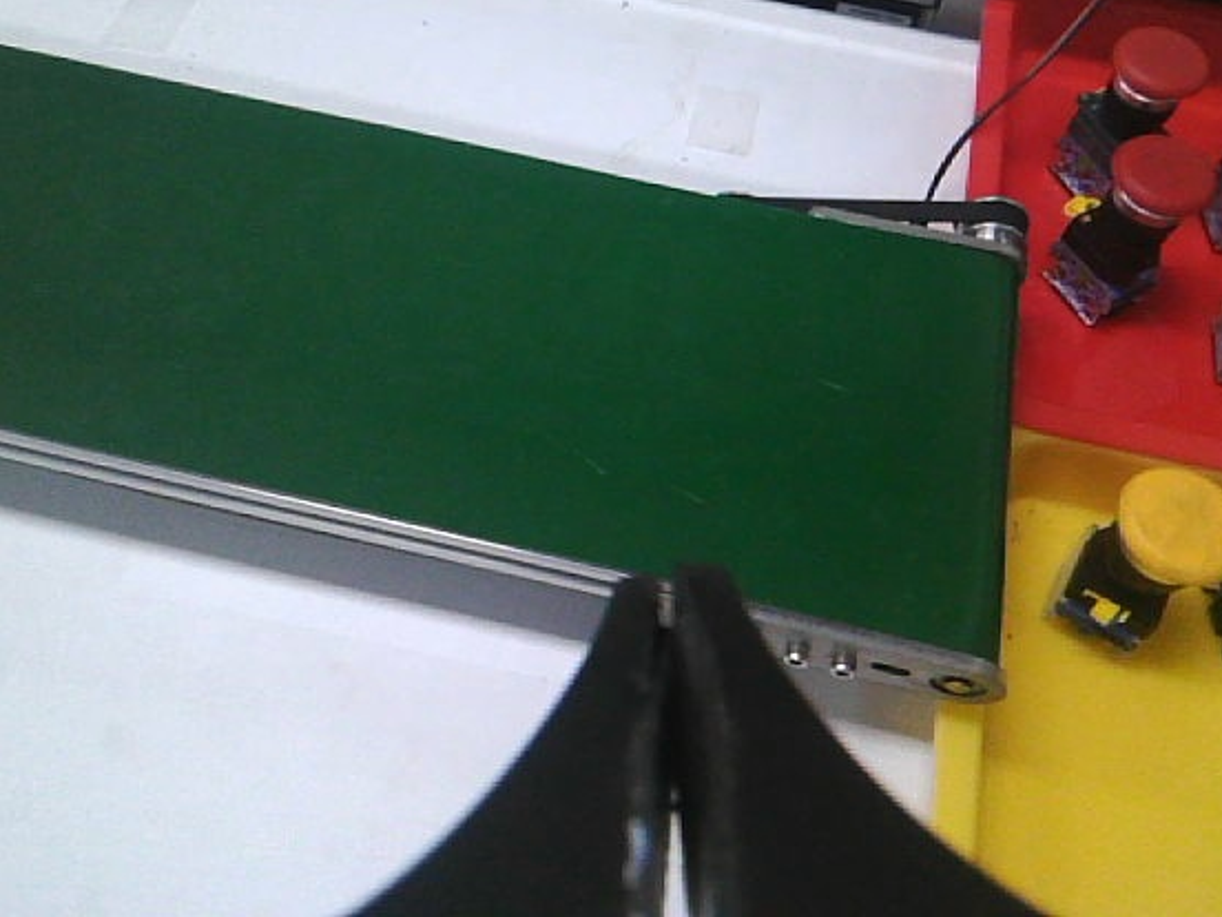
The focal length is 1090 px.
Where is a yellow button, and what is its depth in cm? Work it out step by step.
Pixel: (1181, 523)
Opposite edges: (1182, 470), (1182, 583)
Apparent size = 583 - 470 = 113 px
Actual size ~ 3.5 cm
Distance from the camera = focal length * actual size / apparent size = 1090 * 3.5 / 113 = 33.8 cm
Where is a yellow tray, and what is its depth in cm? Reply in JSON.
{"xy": [1165, 778], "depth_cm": 36.3}
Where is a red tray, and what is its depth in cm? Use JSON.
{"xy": [1125, 384], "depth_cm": 44.4}
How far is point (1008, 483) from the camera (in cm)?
34.5
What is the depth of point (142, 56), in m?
0.52
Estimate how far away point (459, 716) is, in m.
0.36
